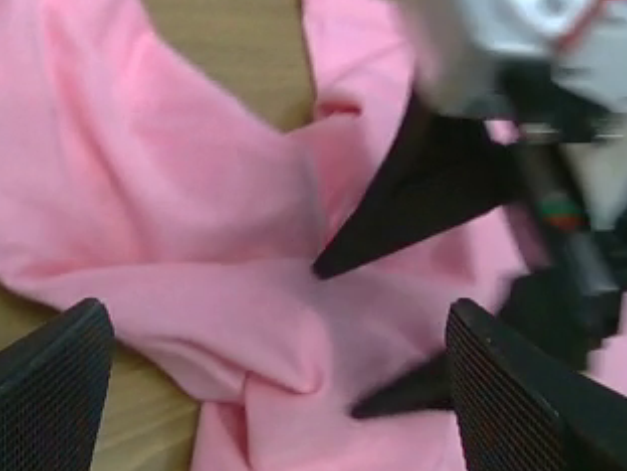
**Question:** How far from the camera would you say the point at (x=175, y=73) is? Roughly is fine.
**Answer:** The camera is 313 millimetres from the point at (x=175, y=73).

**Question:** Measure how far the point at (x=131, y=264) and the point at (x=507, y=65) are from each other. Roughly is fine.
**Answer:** 162 millimetres

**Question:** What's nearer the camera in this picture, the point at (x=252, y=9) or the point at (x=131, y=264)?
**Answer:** The point at (x=131, y=264), by the look of it.

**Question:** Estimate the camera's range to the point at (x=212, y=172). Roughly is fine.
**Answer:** It's about 306 millimetres away.

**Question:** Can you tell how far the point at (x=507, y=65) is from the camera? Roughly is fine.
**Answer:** Estimated at 175 millimetres.

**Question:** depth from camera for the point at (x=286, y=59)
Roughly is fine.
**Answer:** 396 millimetres or so.

